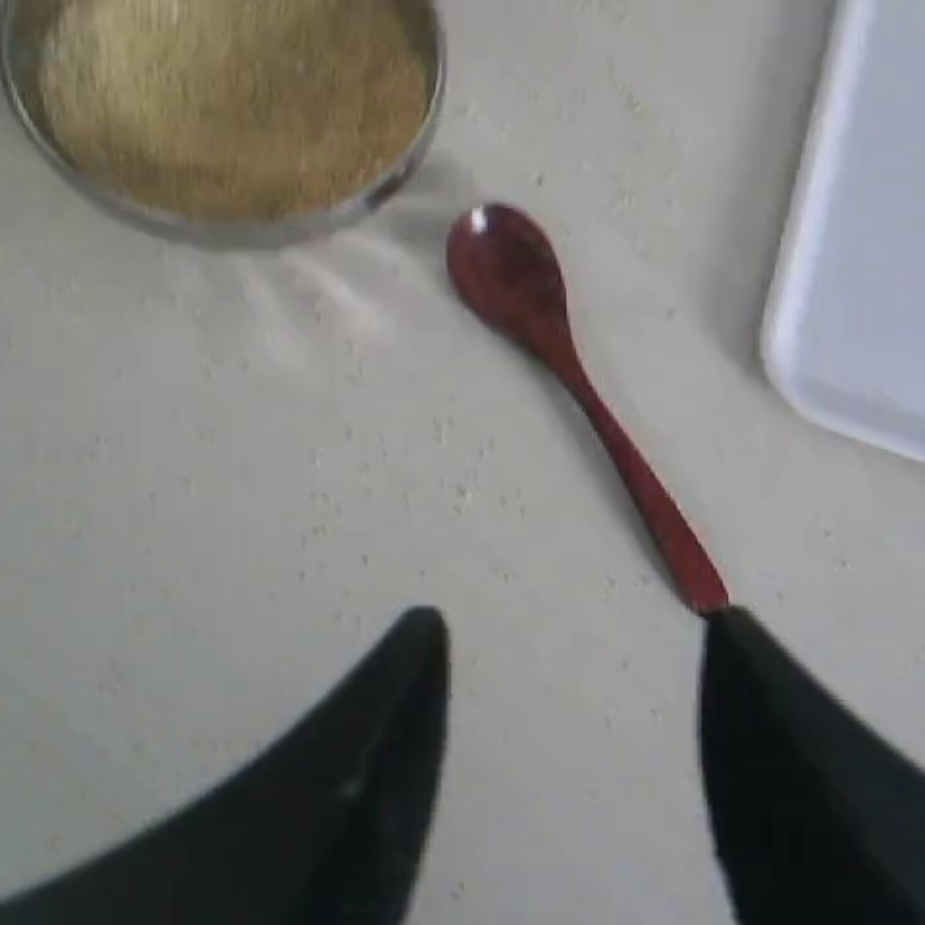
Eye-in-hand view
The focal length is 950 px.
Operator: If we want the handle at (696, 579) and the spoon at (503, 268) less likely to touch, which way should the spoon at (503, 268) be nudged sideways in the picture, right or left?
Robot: left
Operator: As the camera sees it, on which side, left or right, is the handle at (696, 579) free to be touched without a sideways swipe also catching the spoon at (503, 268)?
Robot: right
